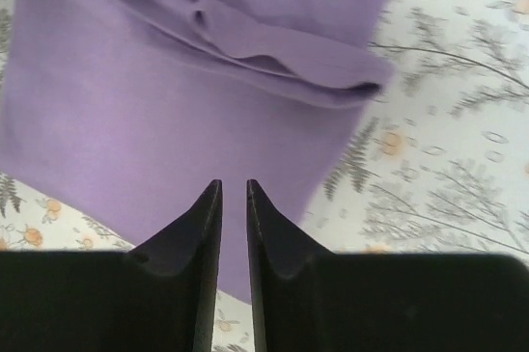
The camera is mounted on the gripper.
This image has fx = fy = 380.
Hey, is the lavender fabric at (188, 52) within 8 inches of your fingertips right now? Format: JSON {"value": true}
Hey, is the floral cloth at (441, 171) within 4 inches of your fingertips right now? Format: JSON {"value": false}
